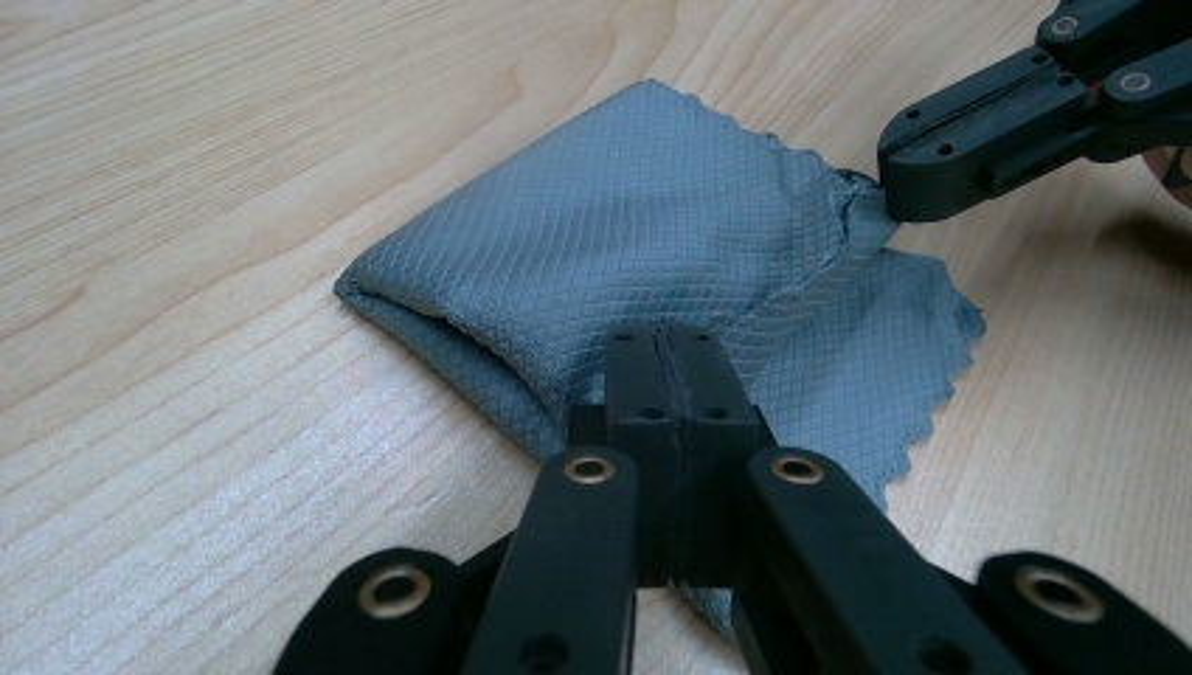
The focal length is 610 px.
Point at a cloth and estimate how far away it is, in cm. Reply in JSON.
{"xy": [619, 240], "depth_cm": 13.2}
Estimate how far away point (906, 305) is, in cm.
17.0
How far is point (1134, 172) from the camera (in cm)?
24.0
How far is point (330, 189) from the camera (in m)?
0.16
